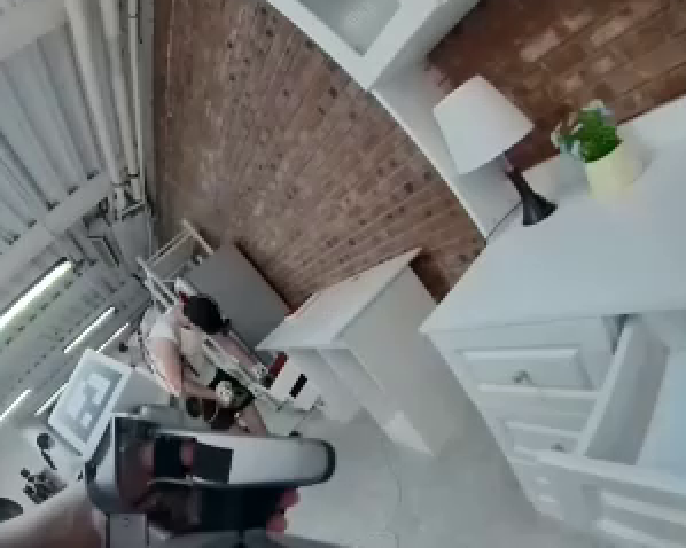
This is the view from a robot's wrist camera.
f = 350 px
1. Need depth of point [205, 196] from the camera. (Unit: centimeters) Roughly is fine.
274 cm
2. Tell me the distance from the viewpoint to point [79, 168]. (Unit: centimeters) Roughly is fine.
254 cm
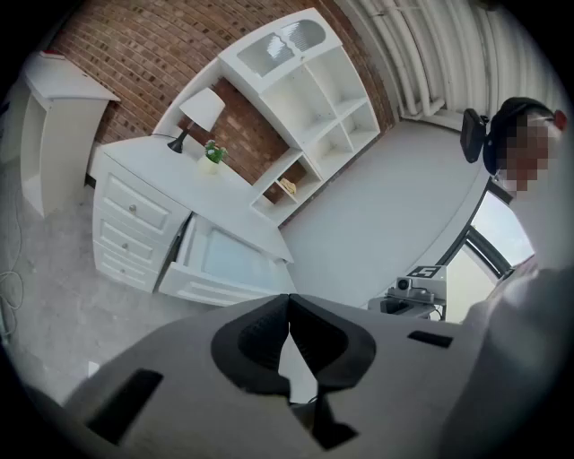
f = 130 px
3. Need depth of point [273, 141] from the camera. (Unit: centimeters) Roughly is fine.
95 cm
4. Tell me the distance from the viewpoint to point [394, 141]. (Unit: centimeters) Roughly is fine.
107 cm
